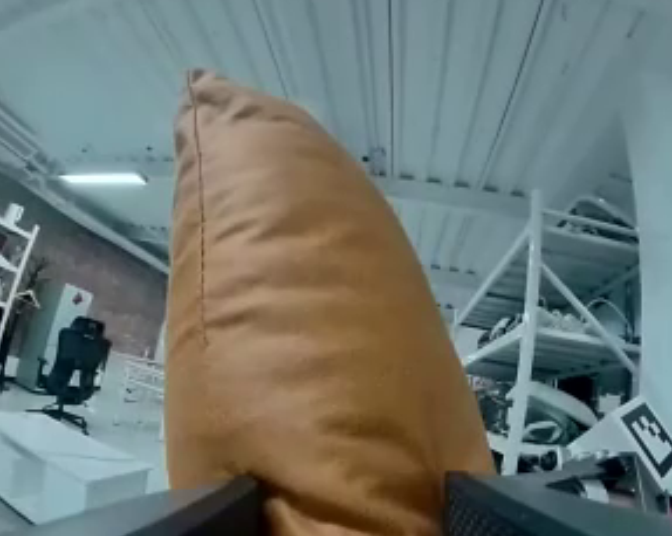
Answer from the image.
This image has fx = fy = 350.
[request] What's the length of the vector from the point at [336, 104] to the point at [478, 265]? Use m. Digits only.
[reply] 2.84
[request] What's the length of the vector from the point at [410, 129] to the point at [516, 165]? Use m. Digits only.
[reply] 0.84
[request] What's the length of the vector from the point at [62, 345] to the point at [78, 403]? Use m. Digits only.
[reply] 0.58
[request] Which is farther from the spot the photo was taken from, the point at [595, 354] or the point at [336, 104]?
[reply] point at [336, 104]
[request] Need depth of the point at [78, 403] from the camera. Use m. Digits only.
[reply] 2.81
